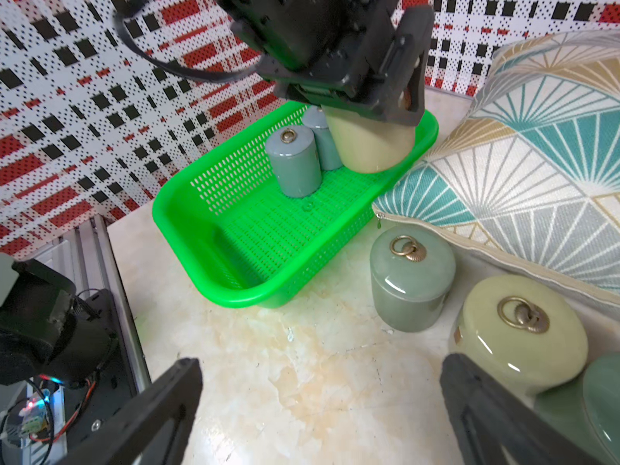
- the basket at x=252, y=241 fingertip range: 33.7 cm.
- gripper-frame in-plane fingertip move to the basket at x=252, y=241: 10.5 cm left, then 11.4 cm down.
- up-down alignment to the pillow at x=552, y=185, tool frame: 2.3 cm up.
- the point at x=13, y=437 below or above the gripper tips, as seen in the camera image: Below.
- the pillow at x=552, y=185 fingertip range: 23.9 cm.
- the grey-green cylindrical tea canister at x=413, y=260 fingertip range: 17.5 cm.
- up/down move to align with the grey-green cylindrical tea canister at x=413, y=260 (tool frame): 4.6 cm down.
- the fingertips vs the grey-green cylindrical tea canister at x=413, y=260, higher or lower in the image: Lower.
